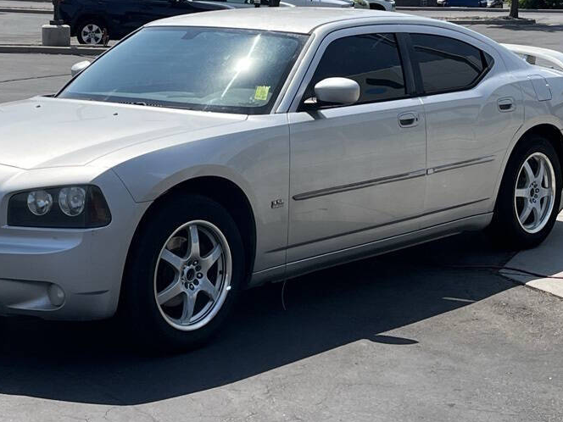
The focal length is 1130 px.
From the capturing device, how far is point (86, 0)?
1045 inches

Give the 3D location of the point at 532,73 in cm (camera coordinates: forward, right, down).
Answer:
(757, 166, -91)

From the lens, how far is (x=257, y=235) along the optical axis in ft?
18.4

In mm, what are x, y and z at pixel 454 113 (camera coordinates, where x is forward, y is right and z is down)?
(6770, 1030, -578)

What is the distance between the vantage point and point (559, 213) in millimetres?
8482

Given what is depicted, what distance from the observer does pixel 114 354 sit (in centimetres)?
531

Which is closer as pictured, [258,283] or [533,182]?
[258,283]

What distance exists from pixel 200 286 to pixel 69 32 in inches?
875

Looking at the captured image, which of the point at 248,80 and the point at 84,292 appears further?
the point at 248,80

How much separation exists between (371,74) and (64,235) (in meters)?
2.33

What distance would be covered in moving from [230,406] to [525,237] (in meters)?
3.45

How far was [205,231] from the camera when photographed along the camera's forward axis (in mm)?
5352

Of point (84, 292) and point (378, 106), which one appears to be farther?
point (378, 106)

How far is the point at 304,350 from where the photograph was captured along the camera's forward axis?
5.46 m

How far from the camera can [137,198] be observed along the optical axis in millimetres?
4946

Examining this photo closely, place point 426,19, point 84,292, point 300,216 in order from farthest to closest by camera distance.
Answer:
point 426,19
point 300,216
point 84,292

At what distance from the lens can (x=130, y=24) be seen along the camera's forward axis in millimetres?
26369

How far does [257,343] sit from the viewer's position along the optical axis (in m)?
5.54

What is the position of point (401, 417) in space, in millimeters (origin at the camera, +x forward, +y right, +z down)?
(4638, 483, 833)

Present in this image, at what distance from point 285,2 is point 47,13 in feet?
61.2

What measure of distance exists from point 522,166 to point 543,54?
4.86ft

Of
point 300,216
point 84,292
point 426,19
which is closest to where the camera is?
point 84,292

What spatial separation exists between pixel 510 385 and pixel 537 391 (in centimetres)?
13
